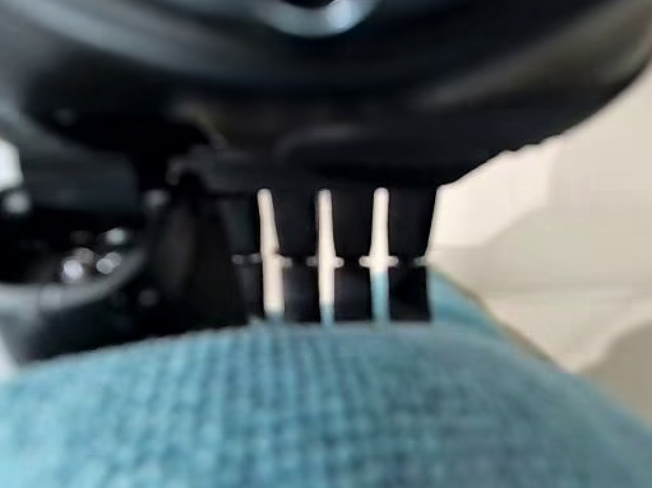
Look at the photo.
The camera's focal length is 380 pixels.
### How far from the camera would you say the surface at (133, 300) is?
0.07 metres.

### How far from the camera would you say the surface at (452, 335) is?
0.08 metres.

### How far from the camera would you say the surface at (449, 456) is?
0.06 metres.

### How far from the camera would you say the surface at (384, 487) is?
0.05 metres.

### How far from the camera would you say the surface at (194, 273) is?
0.08 metres.

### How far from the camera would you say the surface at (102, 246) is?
0.07 metres.

